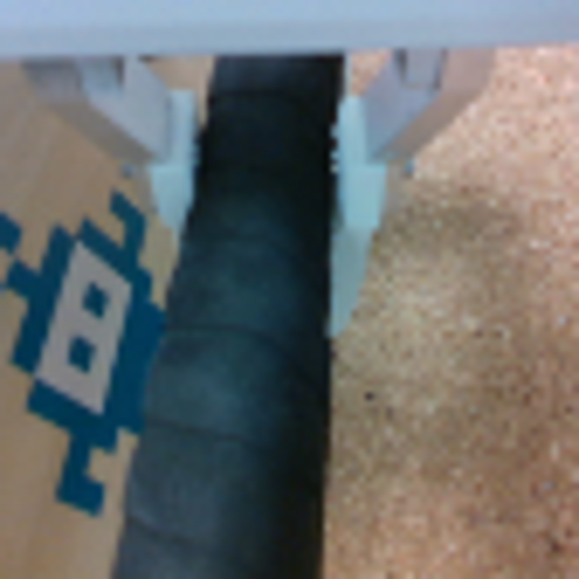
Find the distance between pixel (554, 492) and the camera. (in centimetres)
23.8 centimetres
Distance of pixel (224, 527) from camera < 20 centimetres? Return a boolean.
true
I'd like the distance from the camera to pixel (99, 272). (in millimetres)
199 millimetres
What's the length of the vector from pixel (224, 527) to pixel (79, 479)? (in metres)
0.083 metres
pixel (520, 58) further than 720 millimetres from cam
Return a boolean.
false
